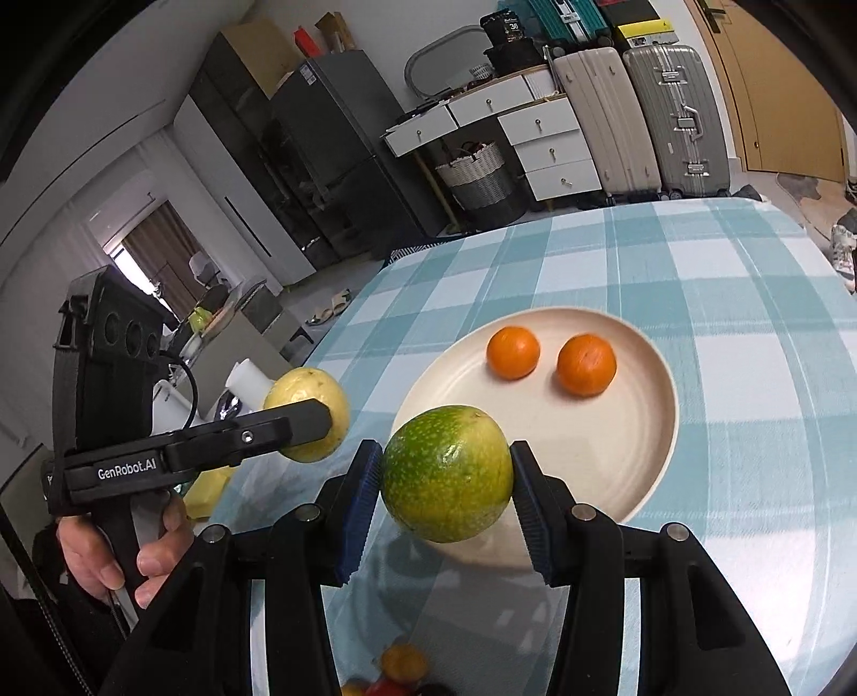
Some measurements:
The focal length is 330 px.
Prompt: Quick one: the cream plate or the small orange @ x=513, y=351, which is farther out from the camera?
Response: It's the small orange.

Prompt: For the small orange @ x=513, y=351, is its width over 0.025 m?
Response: yes

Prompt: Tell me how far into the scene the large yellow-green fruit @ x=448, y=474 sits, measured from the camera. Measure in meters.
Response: It's about 0.100 m away.

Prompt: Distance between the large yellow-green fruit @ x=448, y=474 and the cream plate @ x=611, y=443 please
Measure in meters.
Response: Straight line: 0.131 m.

